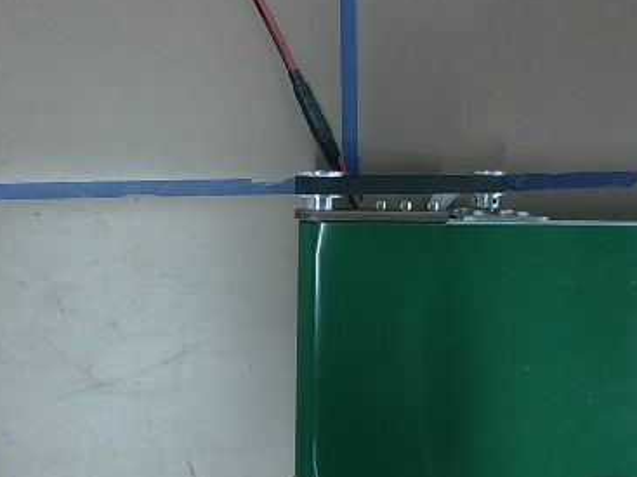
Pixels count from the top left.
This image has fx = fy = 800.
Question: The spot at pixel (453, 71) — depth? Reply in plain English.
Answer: From where the picture was taken, the spot at pixel (453, 71) is about 0.503 m away.

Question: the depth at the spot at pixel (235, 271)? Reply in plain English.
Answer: The range from the camera to the spot at pixel (235, 271) is 0.505 m.

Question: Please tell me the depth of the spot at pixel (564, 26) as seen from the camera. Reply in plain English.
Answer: The z-distance from the camera to the spot at pixel (564, 26) is 0.505 m.

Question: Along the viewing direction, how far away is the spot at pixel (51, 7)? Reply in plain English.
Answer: Looking through the camera, the spot at pixel (51, 7) is about 0.479 m away.

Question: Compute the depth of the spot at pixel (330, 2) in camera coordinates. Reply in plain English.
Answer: From the lens, the spot at pixel (330, 2) is about 0.492 m away.

